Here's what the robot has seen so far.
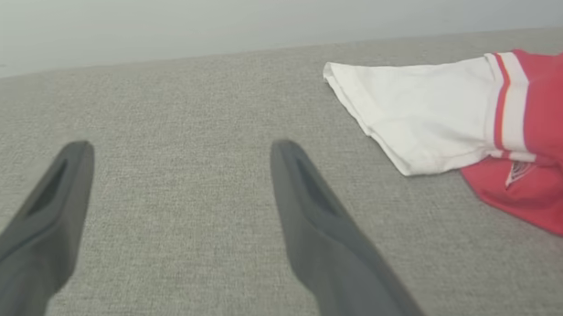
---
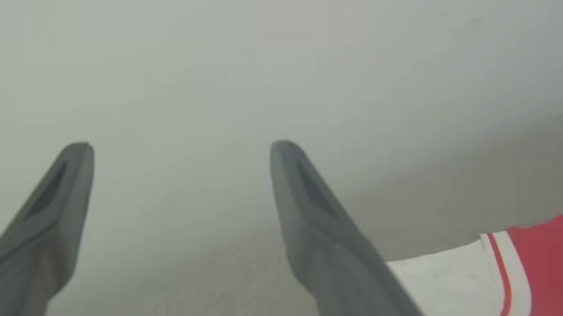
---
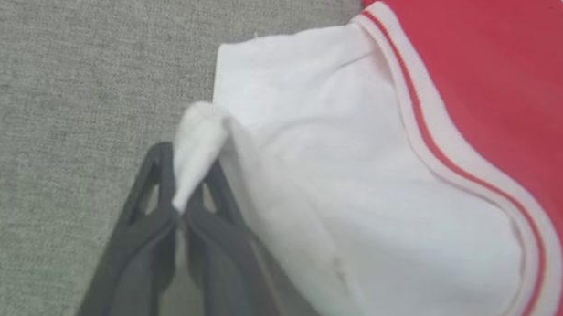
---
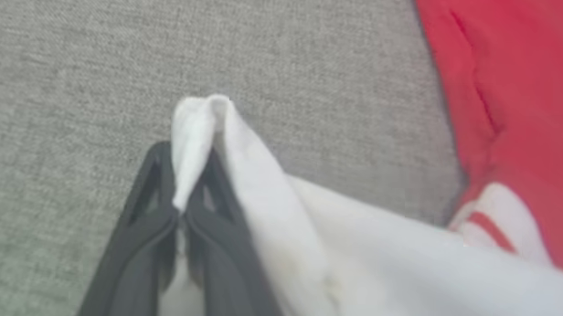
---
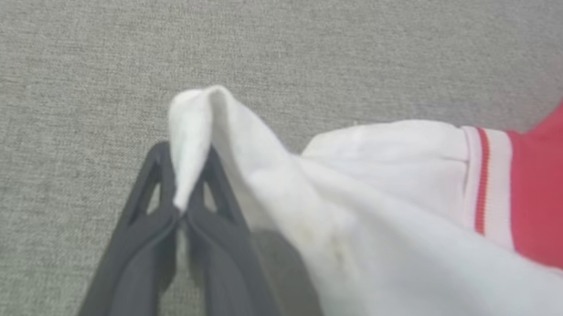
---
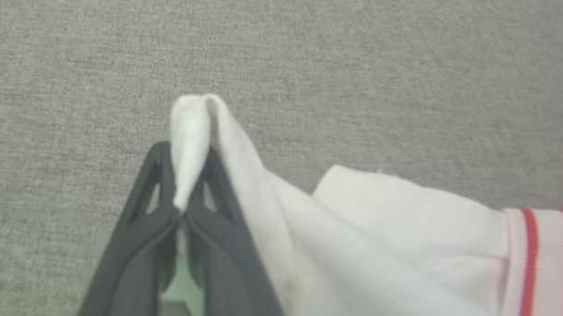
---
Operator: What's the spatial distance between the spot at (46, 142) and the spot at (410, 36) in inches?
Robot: About 6.0 in
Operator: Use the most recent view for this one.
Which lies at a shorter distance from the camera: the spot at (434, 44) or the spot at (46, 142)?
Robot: The spot at (46, 142)
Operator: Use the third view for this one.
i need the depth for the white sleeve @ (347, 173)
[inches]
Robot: About 5.8 in
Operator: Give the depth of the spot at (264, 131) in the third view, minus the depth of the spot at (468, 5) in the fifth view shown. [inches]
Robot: -4.8 in
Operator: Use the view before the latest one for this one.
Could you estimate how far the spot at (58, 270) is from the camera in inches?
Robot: About 5.1 in
